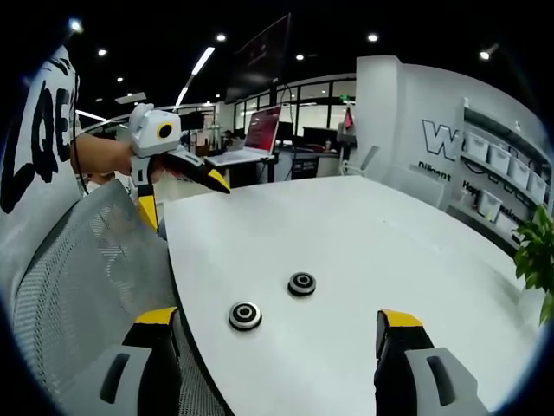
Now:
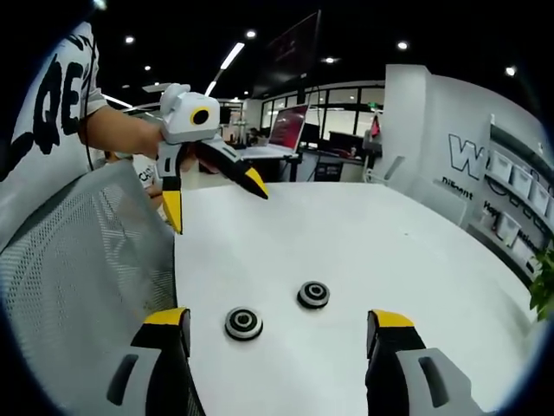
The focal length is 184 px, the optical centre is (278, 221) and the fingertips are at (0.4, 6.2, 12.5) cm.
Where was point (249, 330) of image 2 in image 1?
[250, 320]
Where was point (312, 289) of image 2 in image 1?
[299, 279]
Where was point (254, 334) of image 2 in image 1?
[255, 324]
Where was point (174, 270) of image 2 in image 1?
[172, 277]
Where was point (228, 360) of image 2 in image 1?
[235, 350]
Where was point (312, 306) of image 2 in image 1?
[302, 293]
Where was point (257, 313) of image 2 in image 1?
[255, 305]
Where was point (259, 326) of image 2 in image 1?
[258, 316]
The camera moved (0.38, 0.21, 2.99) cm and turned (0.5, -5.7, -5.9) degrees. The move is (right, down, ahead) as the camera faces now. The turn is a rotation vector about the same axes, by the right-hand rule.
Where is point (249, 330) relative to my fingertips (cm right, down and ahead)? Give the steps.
Same point in image 1: (250, 320)
Lens distortion: too large to triangulate
Estimated depth ≈ 17.4 cm
Right of the camera ≈ -3.2 cm
Down from the camera ≈ 11.8 cm
From the fingertips = (right, down, depth) − fingertips = (-3.2, 11.8, 17.4) − (0.4, 6.2, 12.5) = (-3.6, 5.6, 4.9) cm
Between the fingers? no
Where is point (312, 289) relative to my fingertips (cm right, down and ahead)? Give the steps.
Same point in image 1: (299, 279)
Lens distortion: small
With the camera's turn undone = (299, 279) rotated by (-0.5, 5.7, 5.9) degrees = (312, 284)
Shift in y = 284 − 289 = -5 px, too small to triangulate
Estimated depth ≈ 23.6 cm
Right of the camera ≈ 4.6 cm
Down from the camera ≈ 9.3 cm
From the fingertips = (right, down, depth) − fingertips = (4.6, 9.3, 23.6) − (0.4, 6.2, 12.5) = (4.2, 3.1, 11.1) cm
Between the fingers? no
